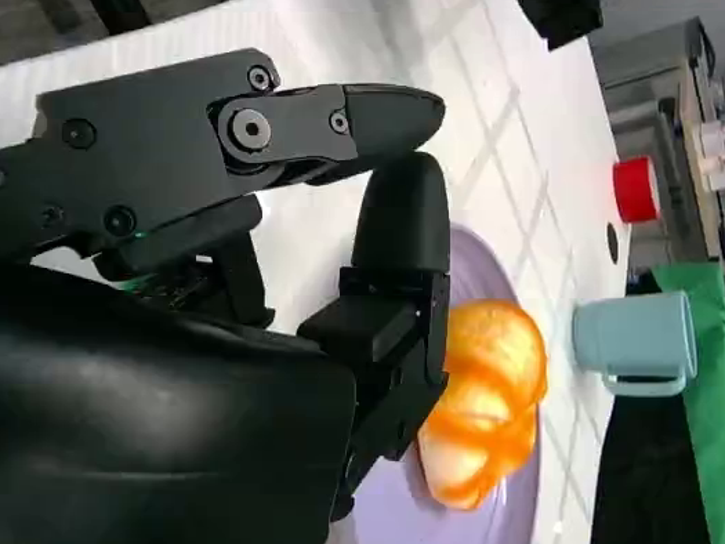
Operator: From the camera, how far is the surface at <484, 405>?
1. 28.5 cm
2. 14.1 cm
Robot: 1
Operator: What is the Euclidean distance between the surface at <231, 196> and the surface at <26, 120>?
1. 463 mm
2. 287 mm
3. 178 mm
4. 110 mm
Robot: 4
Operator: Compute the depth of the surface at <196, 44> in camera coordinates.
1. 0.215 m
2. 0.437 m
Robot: 1
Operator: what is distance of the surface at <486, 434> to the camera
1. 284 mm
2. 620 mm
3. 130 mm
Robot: 1
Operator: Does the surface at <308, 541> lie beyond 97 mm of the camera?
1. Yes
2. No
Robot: 2
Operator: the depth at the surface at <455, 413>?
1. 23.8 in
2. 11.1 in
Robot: 2
